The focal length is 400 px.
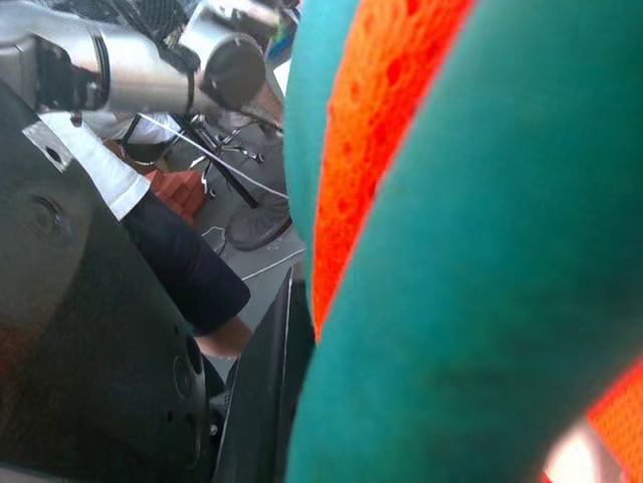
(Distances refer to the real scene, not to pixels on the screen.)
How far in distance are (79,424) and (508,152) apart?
0.629ft

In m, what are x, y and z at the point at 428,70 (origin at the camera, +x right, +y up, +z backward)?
(0.014, 0.021, -0.048)

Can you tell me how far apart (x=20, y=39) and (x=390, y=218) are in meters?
0.30

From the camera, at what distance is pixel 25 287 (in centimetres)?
15.6

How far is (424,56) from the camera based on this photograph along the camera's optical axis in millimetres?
48

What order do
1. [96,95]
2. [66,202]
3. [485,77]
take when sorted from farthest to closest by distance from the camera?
[96,95] > [66,202] > [485,77]

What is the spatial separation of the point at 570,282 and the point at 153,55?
13.46 inches

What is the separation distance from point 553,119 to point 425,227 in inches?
0.70

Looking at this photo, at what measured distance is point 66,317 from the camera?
0.562ft

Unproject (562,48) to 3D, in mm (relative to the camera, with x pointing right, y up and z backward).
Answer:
(26, 21, -42)

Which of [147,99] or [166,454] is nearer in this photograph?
[166,454]

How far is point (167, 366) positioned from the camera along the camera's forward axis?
0.25 metres

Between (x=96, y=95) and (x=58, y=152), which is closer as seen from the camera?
(x=58, y=152)

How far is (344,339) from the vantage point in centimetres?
5.4

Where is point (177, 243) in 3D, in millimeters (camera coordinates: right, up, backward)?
(-269, -3, -765)

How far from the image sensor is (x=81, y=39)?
0.895 ft

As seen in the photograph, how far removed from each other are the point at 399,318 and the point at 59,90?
12.17 inches

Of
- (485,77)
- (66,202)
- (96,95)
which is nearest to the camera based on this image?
(485,77)

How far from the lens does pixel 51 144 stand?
0.21 m

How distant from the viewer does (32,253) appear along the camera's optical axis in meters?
0.17

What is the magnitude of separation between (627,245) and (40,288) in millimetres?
191

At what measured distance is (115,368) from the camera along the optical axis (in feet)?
0.64

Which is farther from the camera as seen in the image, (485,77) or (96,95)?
(96,95)
